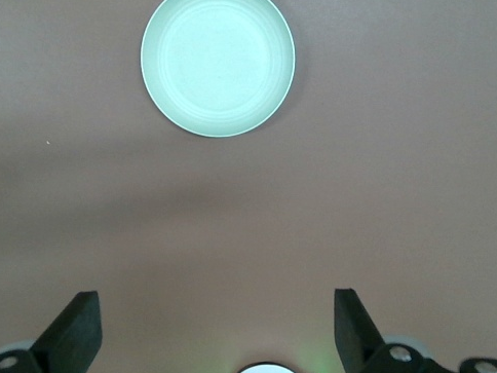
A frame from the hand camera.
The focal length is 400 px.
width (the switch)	not visible
